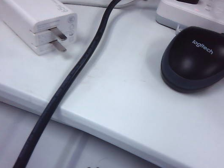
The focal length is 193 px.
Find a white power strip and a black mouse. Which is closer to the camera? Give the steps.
White power strip: at (193, 11), depth: about 23.2 cm
Black mouse: at (199, 57), depth: about 16.5 cm
Comparison: 16.5 < 23.2
Closer to the camera: black mouse
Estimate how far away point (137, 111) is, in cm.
15.3
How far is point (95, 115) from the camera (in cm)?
14.4
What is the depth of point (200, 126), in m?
0.154
